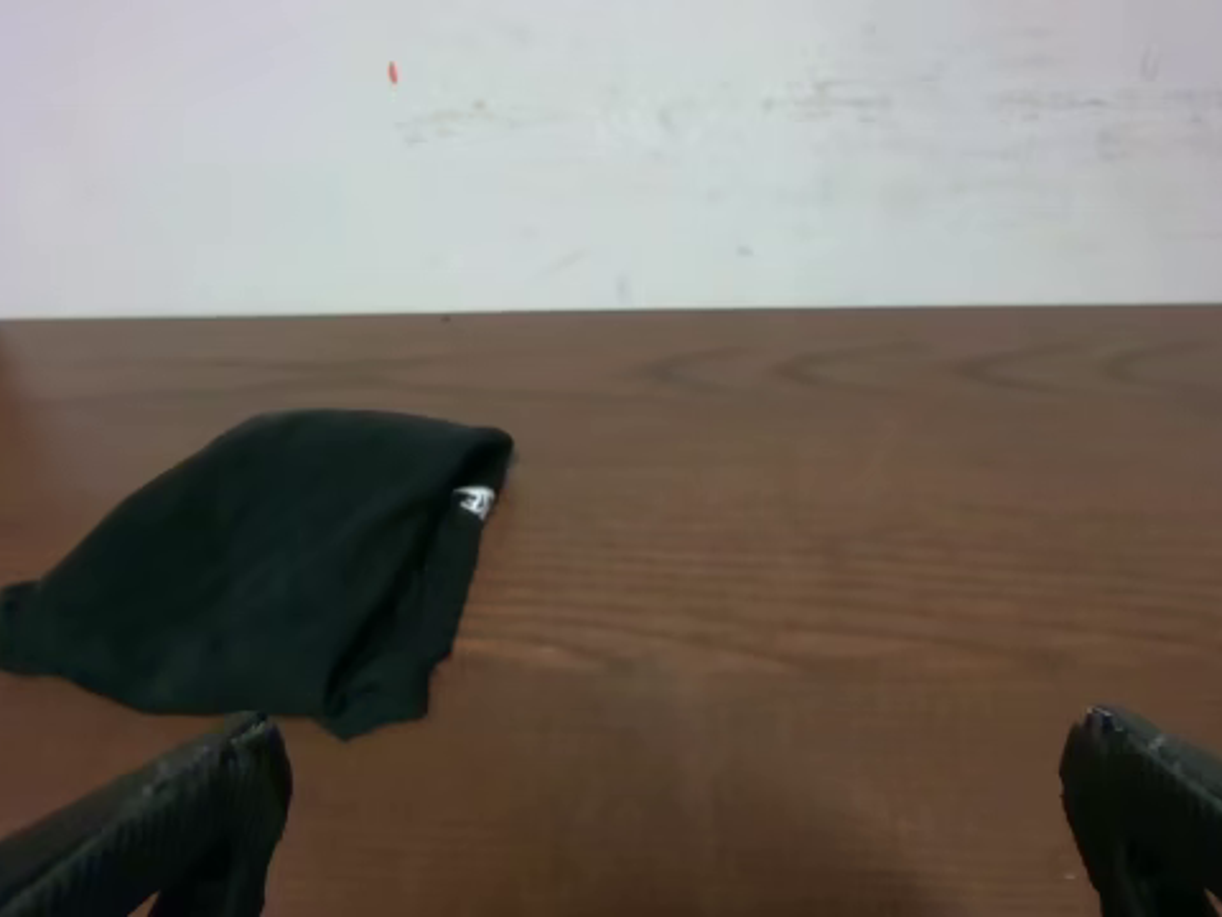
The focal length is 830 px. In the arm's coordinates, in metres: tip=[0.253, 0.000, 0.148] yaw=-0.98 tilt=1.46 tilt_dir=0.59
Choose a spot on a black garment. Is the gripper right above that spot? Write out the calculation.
Black garment: pixel (260, 589)
Where the gripper would land: below the image
Error right in the image: about -0.163 m
Error up in the image: about 0.179 m
Image right, in the arm's axes = (cos(yaw), sin(yaw)) = (cos(-0.98), sin(-0.98)) = (0.557, -0.830)
Image up, in the arm's axes = (-sin(yaw), cos(yaw)) = (0.830, 0.557)
Move = error right * image right + error up * image up = -0.163 * (0.557, -0.830) + 0.179 * (0.830, 0.557) = (0.058, 0.235) m
New position = tip + move = (0.253, 0.000) + (0.058, 0.235) = (0.311, 0.235) m
Length of the move = sqrt(0.058^2 + 0.235^2) = 0.242 m
Lined up (within 0.02 m)? 0.242 >= 0.02, so no
